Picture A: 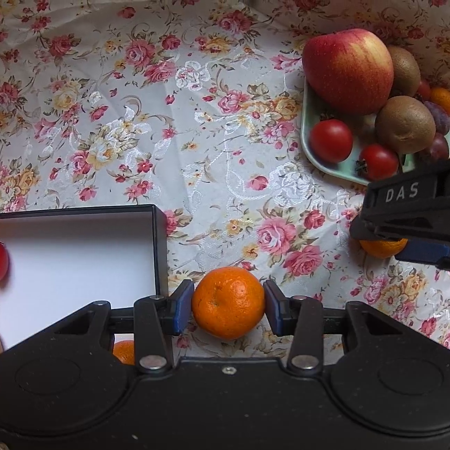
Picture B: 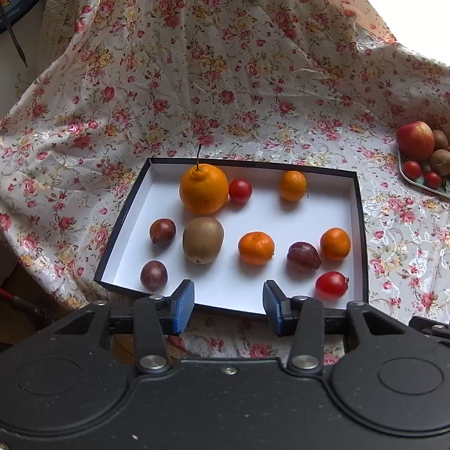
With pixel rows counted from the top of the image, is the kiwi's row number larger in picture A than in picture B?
No
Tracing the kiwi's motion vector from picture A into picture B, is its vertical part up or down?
Down
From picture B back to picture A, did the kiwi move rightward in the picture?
Yes
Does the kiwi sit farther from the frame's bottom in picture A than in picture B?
Yes
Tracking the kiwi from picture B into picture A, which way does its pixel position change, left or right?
Right
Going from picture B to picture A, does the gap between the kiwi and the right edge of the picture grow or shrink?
Shrink
